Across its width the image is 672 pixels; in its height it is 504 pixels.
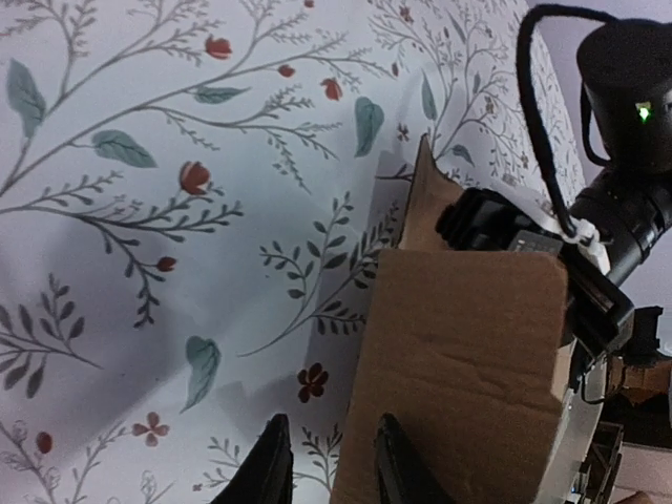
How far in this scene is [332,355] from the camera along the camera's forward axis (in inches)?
5.91

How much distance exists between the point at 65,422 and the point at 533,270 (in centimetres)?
14.2

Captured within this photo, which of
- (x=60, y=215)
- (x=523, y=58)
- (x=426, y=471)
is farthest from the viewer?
(x=523, y=58)

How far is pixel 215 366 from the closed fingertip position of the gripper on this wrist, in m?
0.05

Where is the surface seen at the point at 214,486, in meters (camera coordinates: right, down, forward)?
(-0.046, 0.093, 0.112)

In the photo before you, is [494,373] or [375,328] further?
[375,328]

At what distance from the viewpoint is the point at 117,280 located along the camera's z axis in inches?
3.85

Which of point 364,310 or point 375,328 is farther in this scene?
point 364,310

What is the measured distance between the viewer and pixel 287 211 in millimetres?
138

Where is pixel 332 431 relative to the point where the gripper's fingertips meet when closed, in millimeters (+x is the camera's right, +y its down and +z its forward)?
(-1, 32, 56)

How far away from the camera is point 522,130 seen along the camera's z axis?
0.977 ft

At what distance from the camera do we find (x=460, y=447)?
7.5 cm

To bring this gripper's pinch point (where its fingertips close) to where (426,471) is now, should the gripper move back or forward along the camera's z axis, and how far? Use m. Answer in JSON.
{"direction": "back", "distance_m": 0.029}

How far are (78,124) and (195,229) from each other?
54 millimetres

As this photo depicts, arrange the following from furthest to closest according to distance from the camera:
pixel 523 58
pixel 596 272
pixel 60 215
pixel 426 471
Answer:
pixel 596 272, pixel 523 58, pixel 60 215, pixel 426 471

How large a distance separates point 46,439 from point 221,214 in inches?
3.93

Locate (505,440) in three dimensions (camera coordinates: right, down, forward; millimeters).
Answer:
(40, 45, 68)

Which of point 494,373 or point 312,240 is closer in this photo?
point 494,373

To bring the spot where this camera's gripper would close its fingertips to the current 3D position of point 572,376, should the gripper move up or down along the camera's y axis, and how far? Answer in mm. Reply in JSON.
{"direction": "down", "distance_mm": 134}

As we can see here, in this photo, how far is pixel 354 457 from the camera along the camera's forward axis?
4.00 inches

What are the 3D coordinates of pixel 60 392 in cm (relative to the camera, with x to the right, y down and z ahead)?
(-8.5, 4.6, 8.3)

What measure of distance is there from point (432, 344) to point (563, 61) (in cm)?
56.7

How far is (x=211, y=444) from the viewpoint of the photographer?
0.373 feet

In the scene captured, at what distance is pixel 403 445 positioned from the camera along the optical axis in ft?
0.24

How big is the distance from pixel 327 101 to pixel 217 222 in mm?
74

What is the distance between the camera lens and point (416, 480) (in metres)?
0.06

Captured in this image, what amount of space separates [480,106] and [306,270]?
0.20m
